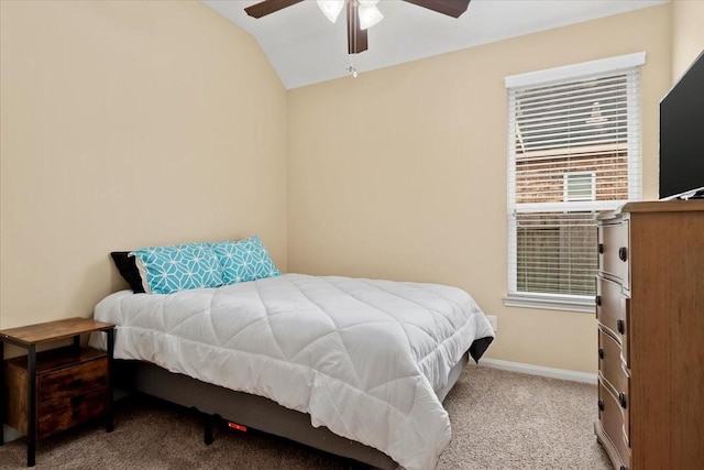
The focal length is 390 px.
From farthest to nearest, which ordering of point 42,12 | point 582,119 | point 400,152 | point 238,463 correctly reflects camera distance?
point 400,152 > point 582,119 > point 42,12 > point 238,463

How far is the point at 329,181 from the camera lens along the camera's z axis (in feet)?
12.7

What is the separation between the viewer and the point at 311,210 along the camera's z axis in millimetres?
3971

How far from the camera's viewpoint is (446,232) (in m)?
3.29

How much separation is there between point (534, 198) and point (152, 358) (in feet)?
9.41

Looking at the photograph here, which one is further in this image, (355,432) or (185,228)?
(185,228)

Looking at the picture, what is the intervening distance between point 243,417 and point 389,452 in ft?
2.74

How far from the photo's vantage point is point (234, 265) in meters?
2.90

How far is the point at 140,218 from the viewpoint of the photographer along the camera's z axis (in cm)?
269

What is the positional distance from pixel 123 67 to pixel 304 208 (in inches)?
77.0

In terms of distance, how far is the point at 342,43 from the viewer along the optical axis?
3461 mm

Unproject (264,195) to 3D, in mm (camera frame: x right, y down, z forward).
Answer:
(-866, -392, 3814)

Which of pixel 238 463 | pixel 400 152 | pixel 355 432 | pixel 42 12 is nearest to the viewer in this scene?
pixel 355 432

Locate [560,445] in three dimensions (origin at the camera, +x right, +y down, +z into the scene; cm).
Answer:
(106, 107, 196)

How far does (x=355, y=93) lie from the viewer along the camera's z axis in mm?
3705

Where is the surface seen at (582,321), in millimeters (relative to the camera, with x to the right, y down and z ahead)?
(1690, 637, 2826)

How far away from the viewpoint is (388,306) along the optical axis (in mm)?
2006

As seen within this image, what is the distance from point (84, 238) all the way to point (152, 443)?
1281mm

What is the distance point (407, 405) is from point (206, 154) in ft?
8.50

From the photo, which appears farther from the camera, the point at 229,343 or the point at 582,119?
the point at 582,119

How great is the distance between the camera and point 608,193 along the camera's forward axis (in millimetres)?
2787

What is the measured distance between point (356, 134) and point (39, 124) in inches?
94.4

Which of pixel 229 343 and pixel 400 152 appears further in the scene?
pixel 400 152
